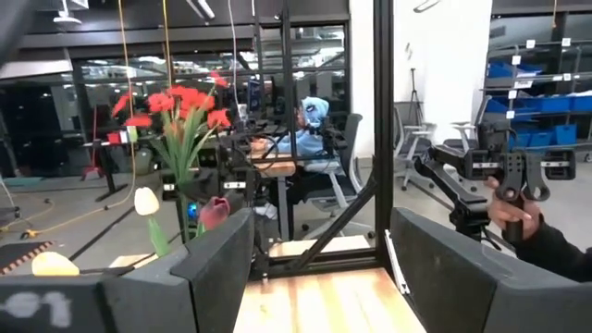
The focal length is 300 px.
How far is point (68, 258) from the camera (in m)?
2.61
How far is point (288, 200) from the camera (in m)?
2.27
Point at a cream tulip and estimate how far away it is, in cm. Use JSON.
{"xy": [146, 203], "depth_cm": 46.9}
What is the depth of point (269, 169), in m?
2.01
